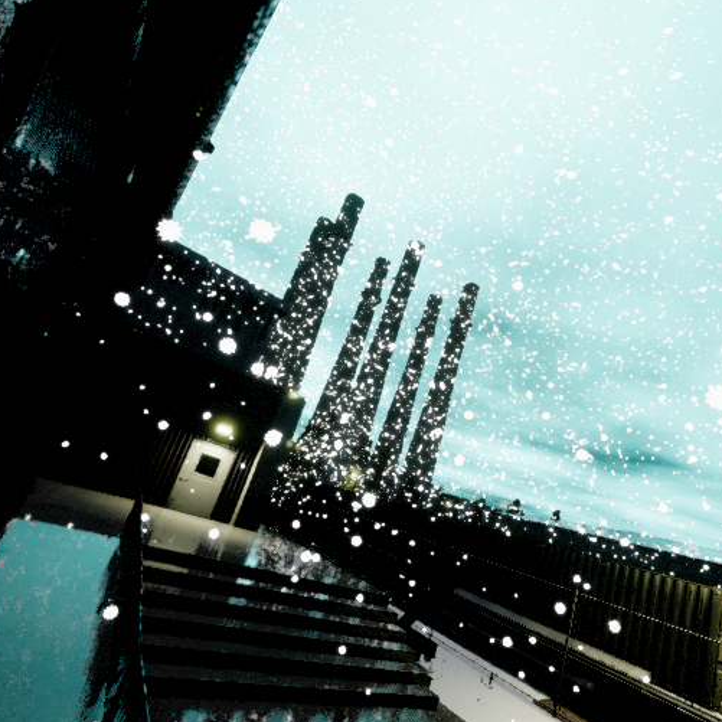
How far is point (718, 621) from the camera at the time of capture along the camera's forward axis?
9.94 m

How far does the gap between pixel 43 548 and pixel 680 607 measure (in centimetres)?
1384

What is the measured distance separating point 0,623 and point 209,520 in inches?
404

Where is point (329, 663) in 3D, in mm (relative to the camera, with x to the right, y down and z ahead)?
(-580, 5811, 8640)

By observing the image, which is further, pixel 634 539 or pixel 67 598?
pixel 634 539

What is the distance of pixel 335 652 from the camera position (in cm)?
925

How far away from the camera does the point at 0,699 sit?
4738 millimetres

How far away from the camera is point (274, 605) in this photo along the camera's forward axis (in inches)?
378

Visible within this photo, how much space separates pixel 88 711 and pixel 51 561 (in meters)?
3.10

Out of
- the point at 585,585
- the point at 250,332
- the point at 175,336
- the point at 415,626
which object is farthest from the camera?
the point at 250,332

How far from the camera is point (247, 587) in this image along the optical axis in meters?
9.50

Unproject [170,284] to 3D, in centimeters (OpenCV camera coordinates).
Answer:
(-1241, -498, 3192)

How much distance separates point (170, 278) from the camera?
105 ft

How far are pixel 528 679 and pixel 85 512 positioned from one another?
13.0 metres

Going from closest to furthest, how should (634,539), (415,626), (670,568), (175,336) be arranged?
(415,626) → (175,336) → (670,568) → (634,539)

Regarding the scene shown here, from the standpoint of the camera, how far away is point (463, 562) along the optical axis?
1706cm

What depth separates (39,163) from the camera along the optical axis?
7.00 meters

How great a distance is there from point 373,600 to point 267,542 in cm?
468

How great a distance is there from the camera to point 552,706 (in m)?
11.6

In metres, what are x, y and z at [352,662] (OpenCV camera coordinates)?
(-0.15, 6.10, 9.08)

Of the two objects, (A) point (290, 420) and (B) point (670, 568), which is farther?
(B) point (670, 568)

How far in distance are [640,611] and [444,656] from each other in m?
6.03

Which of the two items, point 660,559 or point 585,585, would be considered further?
point 660,559
